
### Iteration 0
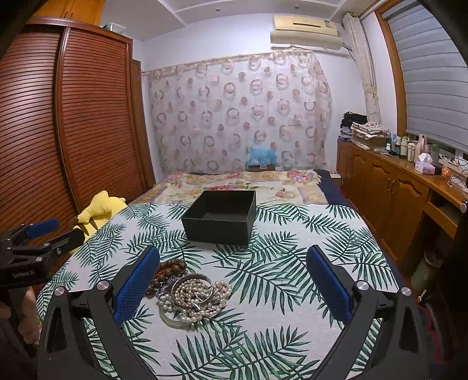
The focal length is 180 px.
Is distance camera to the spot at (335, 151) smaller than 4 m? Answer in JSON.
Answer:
{"estimate": true}
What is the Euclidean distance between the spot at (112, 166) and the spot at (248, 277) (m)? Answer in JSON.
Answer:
{"estimate_m": 1.22}

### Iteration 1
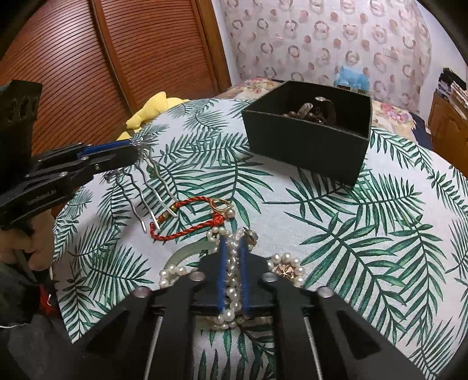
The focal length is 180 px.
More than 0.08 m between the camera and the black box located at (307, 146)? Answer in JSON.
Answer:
{"estimate": true}
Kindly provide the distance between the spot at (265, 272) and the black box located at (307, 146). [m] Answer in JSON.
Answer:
{"estimate_m": 0.12}
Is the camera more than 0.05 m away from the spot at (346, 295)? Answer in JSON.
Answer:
{"estimate": true}
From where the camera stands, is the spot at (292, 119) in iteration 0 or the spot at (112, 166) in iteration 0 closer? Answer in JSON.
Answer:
{"estimate": "spot at (112, 166) in iteration 0"}
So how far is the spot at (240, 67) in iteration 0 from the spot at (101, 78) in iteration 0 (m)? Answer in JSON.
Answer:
{"estimate_m": 1.56}
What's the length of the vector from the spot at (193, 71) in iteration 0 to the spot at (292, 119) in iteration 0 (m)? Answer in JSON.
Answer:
{"estimate_m": 1.34}
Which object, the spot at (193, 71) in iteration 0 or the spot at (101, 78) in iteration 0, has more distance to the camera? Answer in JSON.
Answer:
{"estimate": "spot at (193, 71) in iteration 0"}
